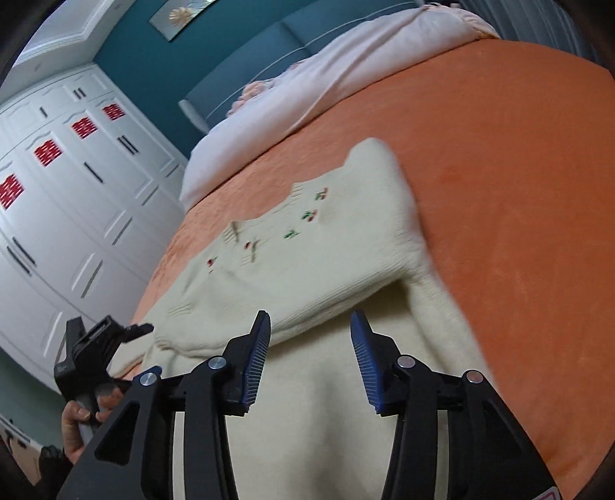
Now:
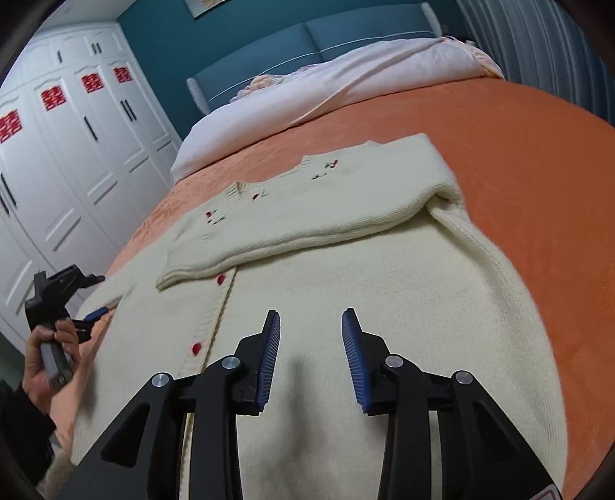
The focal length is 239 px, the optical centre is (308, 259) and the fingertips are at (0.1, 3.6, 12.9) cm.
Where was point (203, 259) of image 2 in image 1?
[208, 324]
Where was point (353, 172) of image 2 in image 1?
[341, 207]
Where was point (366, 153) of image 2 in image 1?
[355, 178]
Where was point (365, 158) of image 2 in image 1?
[354, 185]
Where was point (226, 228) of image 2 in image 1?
[226, 284]
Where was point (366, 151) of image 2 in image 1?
[354, 174]
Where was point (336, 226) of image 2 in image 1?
[319, 302]
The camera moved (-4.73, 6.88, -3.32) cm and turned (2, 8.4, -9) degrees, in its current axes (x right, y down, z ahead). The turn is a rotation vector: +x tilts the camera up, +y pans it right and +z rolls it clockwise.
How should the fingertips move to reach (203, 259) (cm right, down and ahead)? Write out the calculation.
Match in image 1: (208, 324)
Lens distortion: too large to triangulate
Estimated depth ~ 26.0 cm
Right of the camera ~ -12.3 cm
Down from the camera ~ 0.0 cm
Offset = (right, down, depth) - fingertips = (-12.3, 0.0, 26.0) - (0.1, 3.6, 12.9) = (-12.4, -3.6, 13.1) cm
Would the fingertips close on that exact spot? no
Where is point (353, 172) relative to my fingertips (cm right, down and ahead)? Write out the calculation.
Match in image 1: (341, 207)
Lens distortion: too large to triangulate
Estimated depth ~ 27.7 cm
Right of the camera ~ 5.4 cm
Down from the camera ~ -10.6 cm
Offset = (right, down, depth) - fingertips = (5.4, -10.6, 27.7) - (0.1, 3.6, 12.9) = (5.3, -14.2, 14.8) cm
Would the fingertips close on that exact spot? no
